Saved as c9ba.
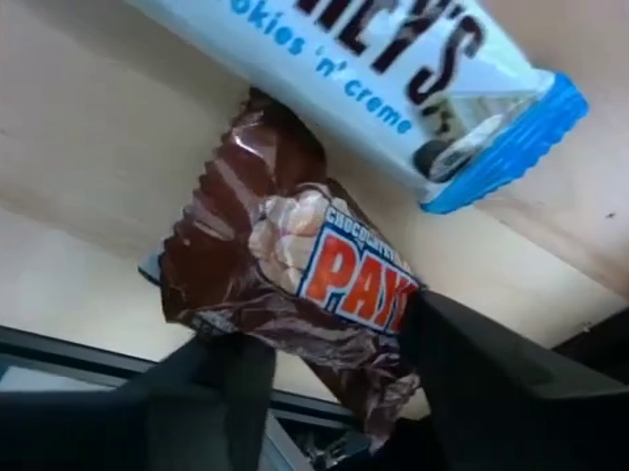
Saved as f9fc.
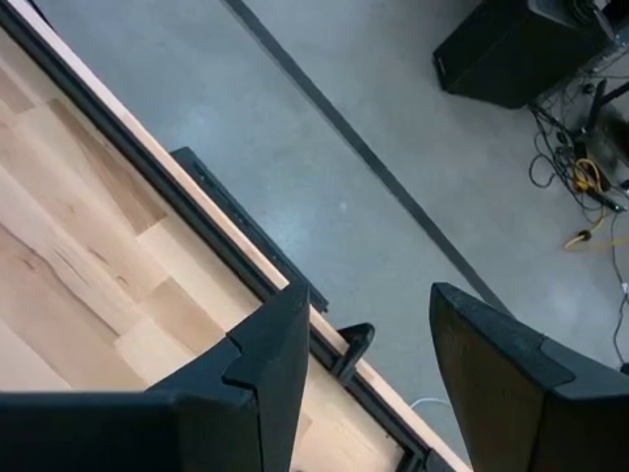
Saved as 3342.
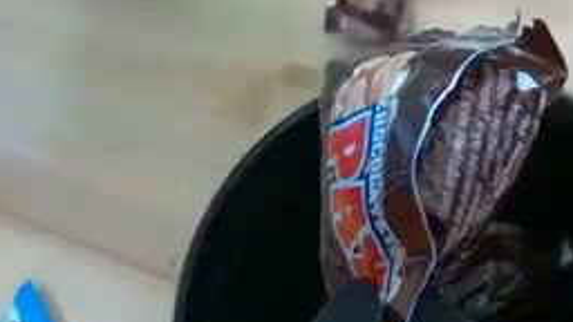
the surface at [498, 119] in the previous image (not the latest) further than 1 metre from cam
Yes
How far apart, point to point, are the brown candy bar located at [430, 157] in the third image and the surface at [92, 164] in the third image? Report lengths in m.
Just about 0.325 metres.
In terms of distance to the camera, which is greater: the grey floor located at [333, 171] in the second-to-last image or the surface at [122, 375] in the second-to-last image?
The grey floor located at [333, 171] in the second-to-last image is further.
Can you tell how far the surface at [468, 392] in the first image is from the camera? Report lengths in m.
Somewhere near 0.074 metres.
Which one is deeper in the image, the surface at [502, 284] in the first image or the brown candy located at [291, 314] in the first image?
The surface at [502, 284] in the first image.
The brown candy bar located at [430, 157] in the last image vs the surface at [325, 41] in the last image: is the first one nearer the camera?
Yes
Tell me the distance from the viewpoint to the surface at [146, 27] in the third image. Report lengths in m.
The surface at [146, 27] in the third image sits about 0.416 metres away.
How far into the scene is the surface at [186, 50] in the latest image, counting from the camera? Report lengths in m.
Maybe 0.399 metres.
